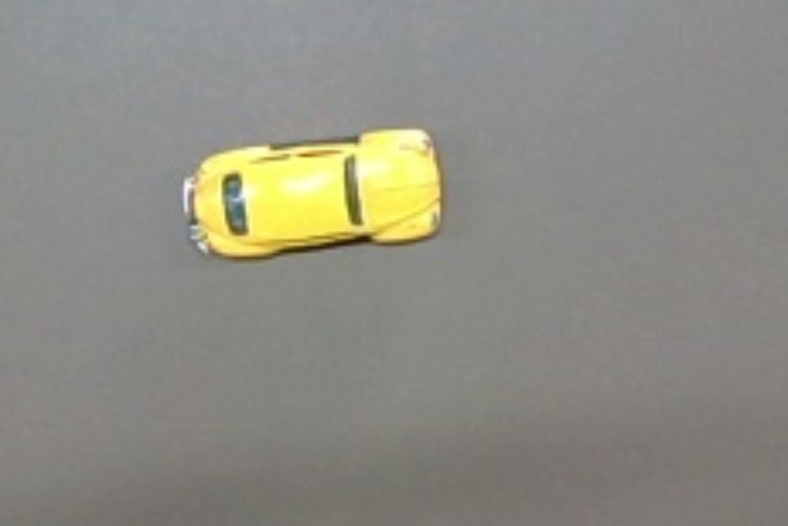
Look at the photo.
Q1. How far should the jaws open to grab the yellow beetle car at (366, 186), in mm?
A1. 44

Q2. How long is the yellow beetle car at (366, 186) at its longest point, in mm?
A2. 108

Q3. The yellow beetle car at (366, 186) — depth, in mm?
A3. 559

